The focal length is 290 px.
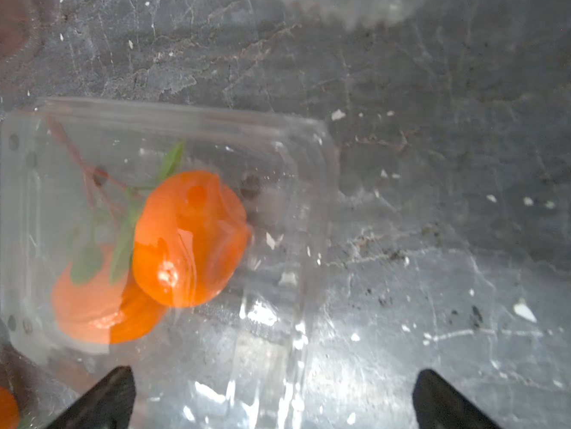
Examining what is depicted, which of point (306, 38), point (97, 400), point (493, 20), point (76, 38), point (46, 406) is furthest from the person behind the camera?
point (46, 406)

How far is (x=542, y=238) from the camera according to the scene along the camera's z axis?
12.8cm

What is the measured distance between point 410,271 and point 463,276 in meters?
0.023

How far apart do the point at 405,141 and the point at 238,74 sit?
0.328 feet

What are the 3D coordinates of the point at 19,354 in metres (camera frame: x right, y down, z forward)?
(-0.257, 0.126, 0.269)

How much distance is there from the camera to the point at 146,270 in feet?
0.426

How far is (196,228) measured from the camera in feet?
0.425

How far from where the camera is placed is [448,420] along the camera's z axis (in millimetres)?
81

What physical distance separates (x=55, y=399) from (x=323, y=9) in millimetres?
362

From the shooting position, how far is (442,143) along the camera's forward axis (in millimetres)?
138

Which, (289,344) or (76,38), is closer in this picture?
(289,344)

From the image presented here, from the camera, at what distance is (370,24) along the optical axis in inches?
5.67

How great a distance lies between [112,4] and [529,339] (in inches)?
11.90

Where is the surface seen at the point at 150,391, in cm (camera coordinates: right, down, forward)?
(-10.3, 12.5, 21.4)

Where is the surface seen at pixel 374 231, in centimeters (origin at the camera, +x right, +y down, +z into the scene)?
(4.6, 0.8, 15.1)

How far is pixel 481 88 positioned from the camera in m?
0.131

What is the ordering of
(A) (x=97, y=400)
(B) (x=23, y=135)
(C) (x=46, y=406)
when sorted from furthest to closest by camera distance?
1. (C) (x=46, y=406)
2. (B) (x=23, y=135)
3. (A) (x=97, y=400)

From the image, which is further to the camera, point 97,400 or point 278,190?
point 278,190

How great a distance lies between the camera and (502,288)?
134 millimetres

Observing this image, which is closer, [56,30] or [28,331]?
[56,30]

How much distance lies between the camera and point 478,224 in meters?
0.136

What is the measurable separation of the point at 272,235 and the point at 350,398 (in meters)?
0.096

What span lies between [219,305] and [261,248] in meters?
0.048
